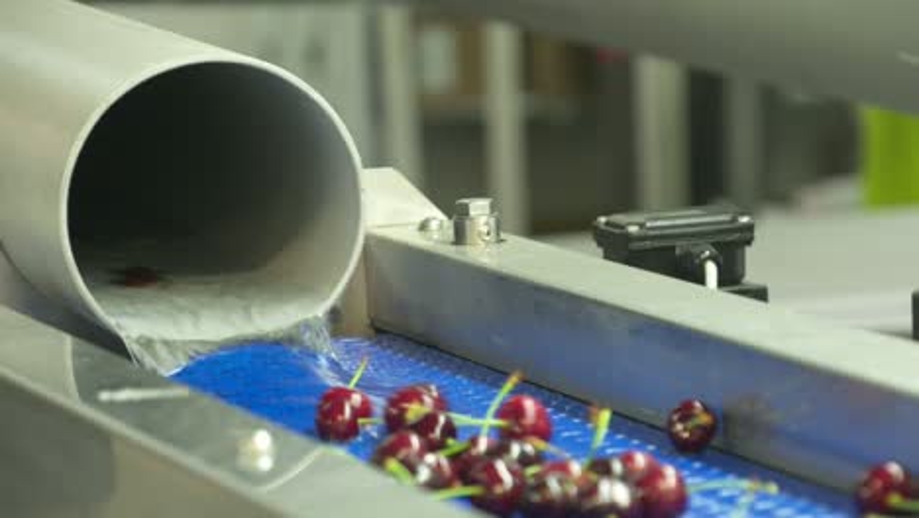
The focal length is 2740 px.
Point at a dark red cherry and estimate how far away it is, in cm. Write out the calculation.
Location: (413, 405)
Opposite edges: (383, 416), (438, 393)
Size in the image = sqrt((438 - 383)^2 + (416 - 393)^2) = 60 px
Physical size: about 2.5 cm
Distance from the camera = focal length * physical size / size in the image = 2740 * 2.5 / 60 = 114.2 cm
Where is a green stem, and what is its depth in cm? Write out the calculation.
Location: (497, 401)
Opposite edges: (480, 434), (517, 373)
Size in the image = sqrt((517 - 480)^2 + (434 - 373)^2) = 71 px
Physical size: about 3.0 cm
Distance from the camera = focal length * physical size / size in the image = 2740 * 3.0 / 71 = 115.8 cm
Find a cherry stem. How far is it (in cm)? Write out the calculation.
Location: (737, 485)
Opposite edges: (690, 485), (778, 487)
Size in the image = sqrt((778 - 690)^2 + (487 - 485)^2) = 88 px
Physical size: about 3.4 cm
Distance from the camera = focal length * physical size / size in the image = 2740 * 3.4 / 88 = 105.9 cm
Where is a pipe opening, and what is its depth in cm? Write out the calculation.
Location: (213, 205)
Opposite edges: (79, 263), (350, 150)
Size in the image = sqrt((350 - 79)^2 + (263 - 150)^2) = 294 px
Physical size: about 15.2 cm
Distance from the camera = focal length * physical size / size in the image = 2740 * 15.2 / 294 = 141.7 cm
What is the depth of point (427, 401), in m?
1.134
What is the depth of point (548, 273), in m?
1.253
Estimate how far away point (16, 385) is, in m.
1.126
